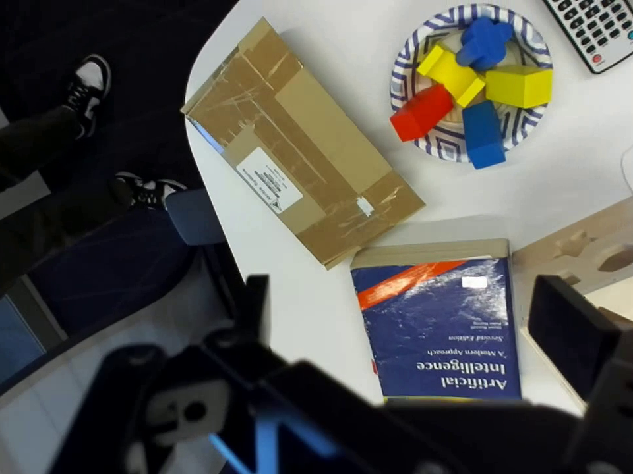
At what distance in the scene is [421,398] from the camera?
2.282ft

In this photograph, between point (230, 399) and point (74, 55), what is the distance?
170.6 centimetres

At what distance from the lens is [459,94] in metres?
0.480

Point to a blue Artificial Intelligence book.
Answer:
[442,329]

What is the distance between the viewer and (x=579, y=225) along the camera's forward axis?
53.8cm

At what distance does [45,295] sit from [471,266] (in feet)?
7.277

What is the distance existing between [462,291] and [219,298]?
791 mm

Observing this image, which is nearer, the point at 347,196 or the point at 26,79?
the point at 347,196

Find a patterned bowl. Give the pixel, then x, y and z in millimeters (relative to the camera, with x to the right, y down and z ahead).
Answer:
(403, 79), at (87, -159, 490)

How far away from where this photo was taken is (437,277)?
58.8 centimetres

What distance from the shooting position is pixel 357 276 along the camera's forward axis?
0.619m

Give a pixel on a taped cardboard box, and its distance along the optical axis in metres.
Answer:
(304, 145), 0.527 metres

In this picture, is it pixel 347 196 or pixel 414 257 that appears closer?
pixel 347 196

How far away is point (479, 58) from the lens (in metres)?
0.446

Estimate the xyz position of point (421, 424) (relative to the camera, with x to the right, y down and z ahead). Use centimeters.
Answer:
(1.9, 3.4, 8.9)

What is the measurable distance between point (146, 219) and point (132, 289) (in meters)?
0.392

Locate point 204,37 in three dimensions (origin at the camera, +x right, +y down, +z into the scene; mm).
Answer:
(-321, -570, 1377)

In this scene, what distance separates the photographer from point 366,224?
557mm

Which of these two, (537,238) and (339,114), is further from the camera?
(537,238)

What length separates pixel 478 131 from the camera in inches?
18.80
